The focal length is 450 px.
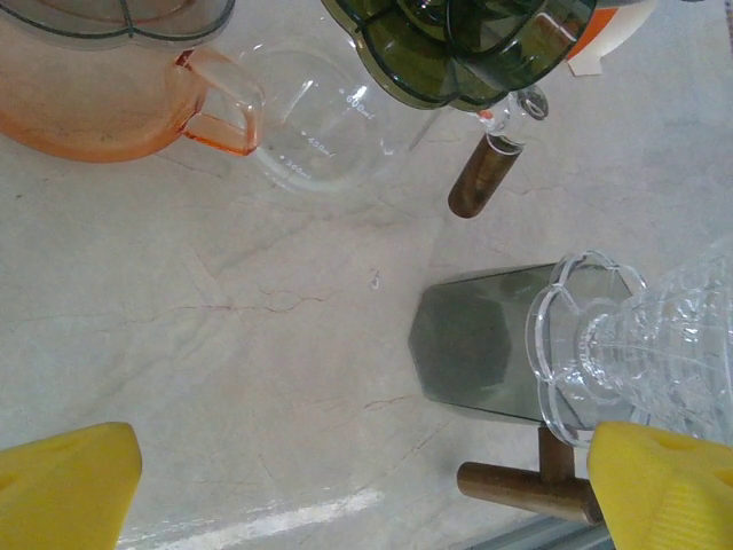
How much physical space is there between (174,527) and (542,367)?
178mm

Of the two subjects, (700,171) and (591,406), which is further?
(700,171)

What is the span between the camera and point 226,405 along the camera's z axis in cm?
21.9

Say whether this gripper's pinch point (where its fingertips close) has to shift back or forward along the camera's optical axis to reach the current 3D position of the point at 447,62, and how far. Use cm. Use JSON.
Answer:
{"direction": "forward", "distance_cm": 6.5}

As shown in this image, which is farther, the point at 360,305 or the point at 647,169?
the point at 647,169

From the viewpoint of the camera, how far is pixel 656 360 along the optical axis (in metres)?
0.159

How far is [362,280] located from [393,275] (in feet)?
0.074

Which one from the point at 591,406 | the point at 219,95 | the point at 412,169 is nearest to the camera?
the point at 591,406

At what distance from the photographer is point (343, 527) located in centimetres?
24.1

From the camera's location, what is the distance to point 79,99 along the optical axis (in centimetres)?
20.2

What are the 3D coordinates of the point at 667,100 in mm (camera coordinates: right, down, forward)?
(340, -195, 492)

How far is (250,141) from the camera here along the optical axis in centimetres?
18.9

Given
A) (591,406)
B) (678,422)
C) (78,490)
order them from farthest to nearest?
(591,406)
(678,422)
(78,490)

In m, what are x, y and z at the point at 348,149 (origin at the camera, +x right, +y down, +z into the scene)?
(-0.007, -0.077, 0.273)

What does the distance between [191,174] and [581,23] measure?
7.04 inches

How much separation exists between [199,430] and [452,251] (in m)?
0.190

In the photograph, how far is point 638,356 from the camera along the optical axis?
16.9cm

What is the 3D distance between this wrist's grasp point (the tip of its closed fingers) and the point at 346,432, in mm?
165

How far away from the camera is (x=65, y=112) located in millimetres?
198

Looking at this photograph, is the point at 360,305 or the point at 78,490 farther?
the point at 360,305

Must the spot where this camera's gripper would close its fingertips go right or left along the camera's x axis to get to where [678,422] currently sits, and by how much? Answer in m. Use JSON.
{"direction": "right", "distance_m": 0.109}

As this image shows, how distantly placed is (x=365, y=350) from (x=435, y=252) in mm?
83

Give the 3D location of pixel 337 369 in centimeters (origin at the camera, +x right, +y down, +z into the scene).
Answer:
(-1.3, 5.2, 25.1)

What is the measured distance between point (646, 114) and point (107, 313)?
1.719 feet

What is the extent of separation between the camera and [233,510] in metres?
0.214

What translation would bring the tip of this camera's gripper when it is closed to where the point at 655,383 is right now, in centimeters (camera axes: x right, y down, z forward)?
(10.5, 0.3, 6.7)

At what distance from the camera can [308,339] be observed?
245 mm
